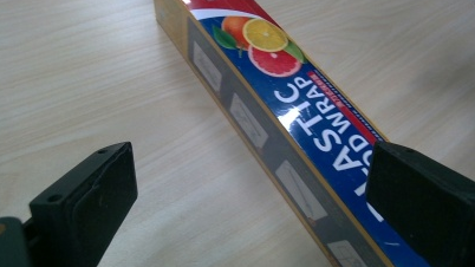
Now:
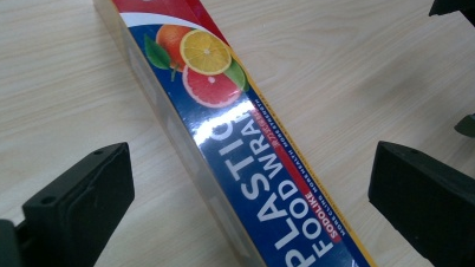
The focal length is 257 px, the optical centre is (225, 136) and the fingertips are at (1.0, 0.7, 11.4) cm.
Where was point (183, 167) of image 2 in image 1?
[245, 147]
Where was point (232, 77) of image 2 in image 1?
[291, 52]
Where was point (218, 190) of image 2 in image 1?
[290, 148]
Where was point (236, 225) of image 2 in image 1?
[313, 178]
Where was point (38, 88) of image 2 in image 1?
[116, 85]
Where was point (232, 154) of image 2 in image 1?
[301, 113]
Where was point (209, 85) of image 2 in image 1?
[272, 59]
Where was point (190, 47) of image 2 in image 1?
[252, 32]
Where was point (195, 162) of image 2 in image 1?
[263, 130]
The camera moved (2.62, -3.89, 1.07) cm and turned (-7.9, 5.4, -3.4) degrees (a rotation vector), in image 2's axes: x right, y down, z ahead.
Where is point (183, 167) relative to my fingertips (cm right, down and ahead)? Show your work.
In image 1: (245, 147)
Lens distortion: small
With the camera's turn undone = (245, 147) rotated by (7.9, -5.4, 3.4) degrees = (221, 112)
Disparity in y = 112 - 167 = -55 px
Pixels from centre = 112 - 136 = -24 px
Depth = (focal length * move down - pixels from centre * move ahead) / disparity = (257 * (-3.89) - (-24) * 1.07) / (-55) = (-999.73 - (-25.68)) / (-55) = -974.05 / (-55) = 17.7 cm
Right of the camera = (x - centre x) * depth / focal length = (183 - 225) * 17.7 / 257 = -2.9 cm
Down from the camera = (y - centre y) * depth / focal length = (167 - 136) * 17.7 / 257 = 2.1 cm
From the fingertips = (right, down, depth) - fingertips = (-2.9, 2.1, 17.7) - (1.0, 0.7, 11.4) = (-3.9, 1.4, 6.3) cm
Would closing now pinch that exact spot? no
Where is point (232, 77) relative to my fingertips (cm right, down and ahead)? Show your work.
In image 1: (291, 52)
Lens distortion: small
With the camera's turn undone = (291, 52) rotated by (7.9, -5.4, 3.4) degrees = (275, 17)
Disparity in y = 17 - 77 = -60 px
Pixels from centre = 17 - 136 = -119 px
Depth = (focal length * move down - pixels from centre * move ahead) / disparity = (257 * (-3.89) - (-119) * 1.07) / (-60) = (-999.73 - (-127.33)) / (-60) = -872.4 / (-60) = 14.5 cm
Right of the camera = (x - centre x) * depth / focal length = (232 - 225) * 14.5 / 257 = 0.4 cm
Down from the camera = (y - centre y) * depth / focal length = (77 - 136) * 14.5 / 257 = -3.3 cm
From the fingertips = (right, down, depth) - fingertips = (0.4, -3.3, 14.5) - (1.0, 0.7, 11.4) = (-0.6, -4.0, 3.1) cm
Would closing now pinch that exact spot? no
